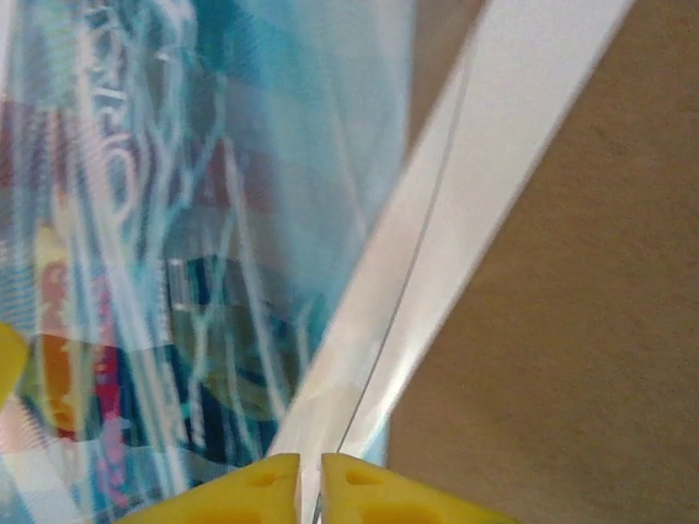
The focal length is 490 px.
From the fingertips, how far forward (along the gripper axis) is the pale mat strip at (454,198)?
3.3cm
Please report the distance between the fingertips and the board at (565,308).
5.9cm
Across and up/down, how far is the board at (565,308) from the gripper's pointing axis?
right by 4.9cm and up by 3.0cm
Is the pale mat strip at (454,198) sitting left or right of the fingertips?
right
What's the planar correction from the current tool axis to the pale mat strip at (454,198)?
right by 3.1cm and up by 4.6cm
